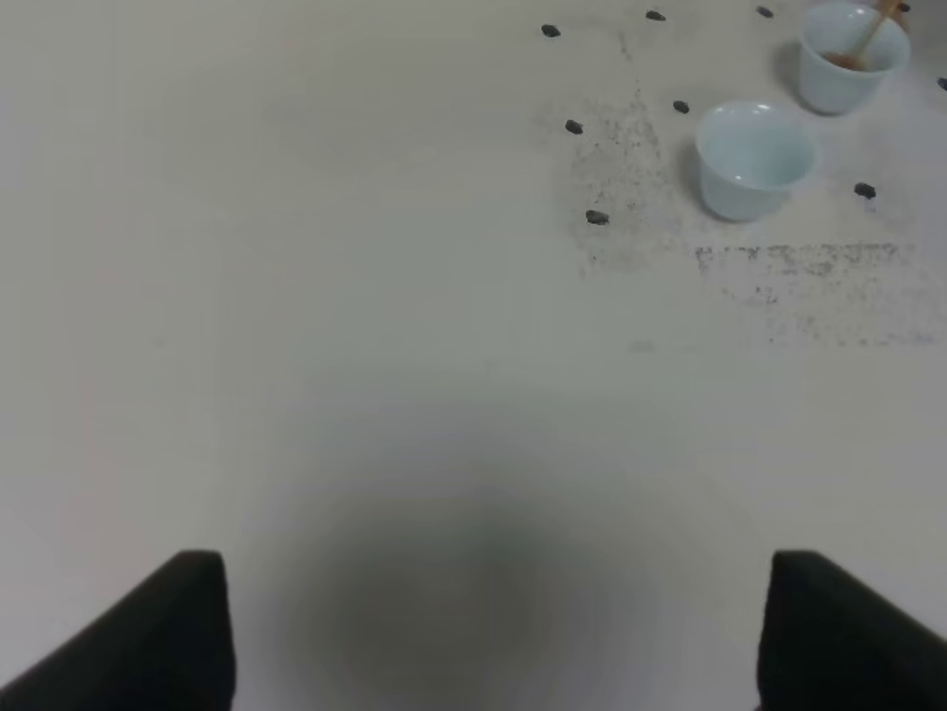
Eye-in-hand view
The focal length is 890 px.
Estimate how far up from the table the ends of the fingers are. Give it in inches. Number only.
7.7
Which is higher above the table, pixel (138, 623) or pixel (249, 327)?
pixel (138, 623)
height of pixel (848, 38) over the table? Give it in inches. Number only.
1.2
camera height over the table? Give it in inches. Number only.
12.4
